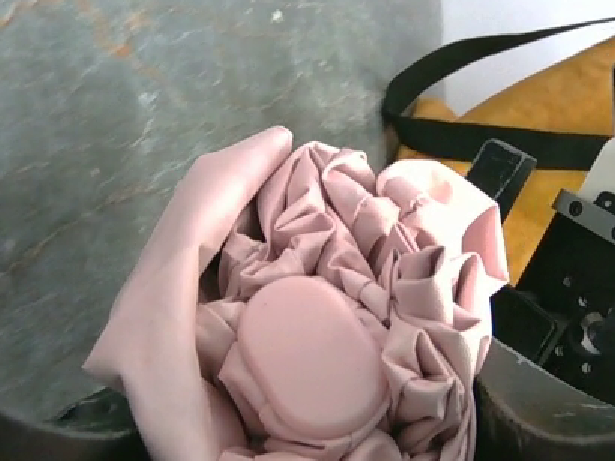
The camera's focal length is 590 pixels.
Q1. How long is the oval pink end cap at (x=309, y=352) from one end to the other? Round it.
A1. 1 in

